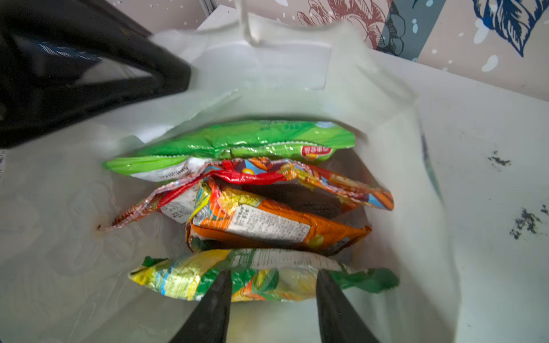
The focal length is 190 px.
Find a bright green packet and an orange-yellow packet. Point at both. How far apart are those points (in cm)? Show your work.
Bright green packet: at (307, 142), depth: about 12.7 cm
Orange-yellow packet: at (235, 218), depth: about 14.1 cm
Gap in the image plane: about 7.1 cm
Depth gap = 14.1 - 12.7 = 1.4 cm
Distance = sqrt(gap in the image plane^2 + depth gap^2) = sqrt(7.1^2 + 1.4^2) = 7.2 cm
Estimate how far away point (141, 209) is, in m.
0.148
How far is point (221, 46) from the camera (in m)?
0.089
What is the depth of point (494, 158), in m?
0.314
